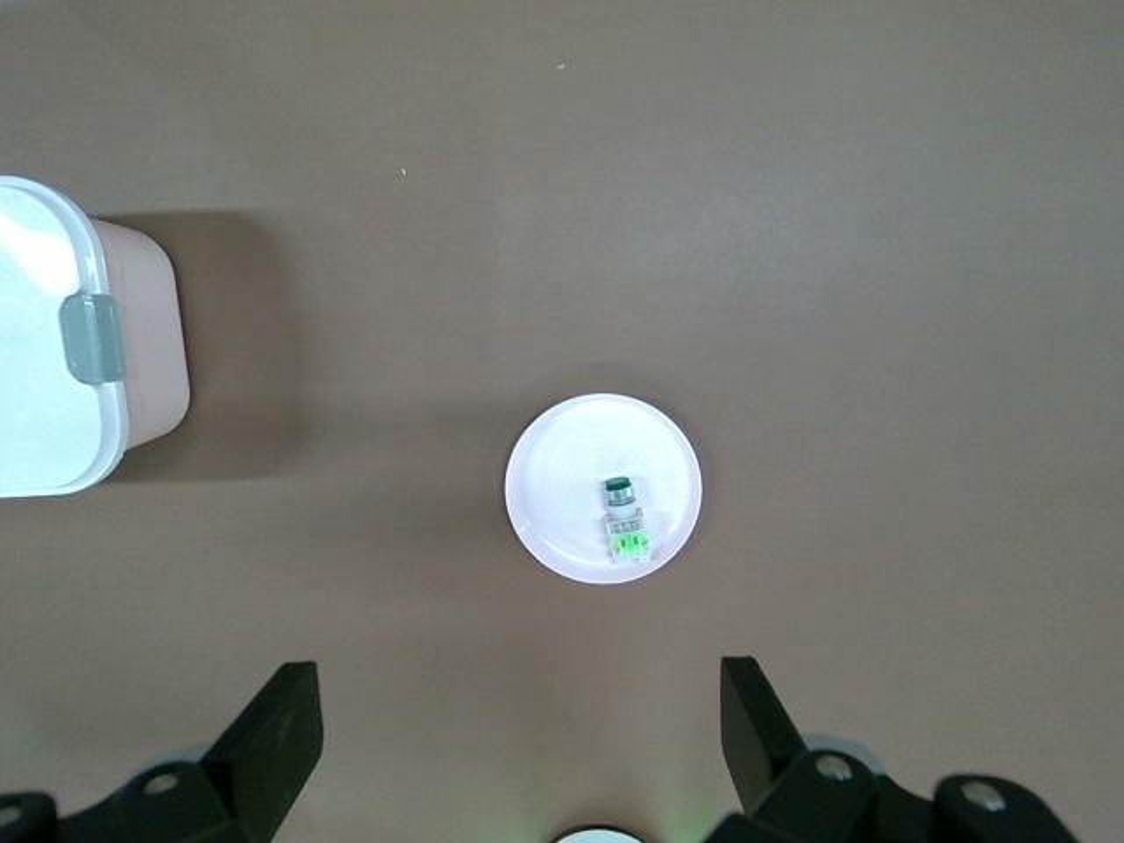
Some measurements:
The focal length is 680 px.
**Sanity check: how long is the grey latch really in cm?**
Roughly 6.6 centimeters at its longest.

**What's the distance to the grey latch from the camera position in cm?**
Roughly 49.3 centimeters.

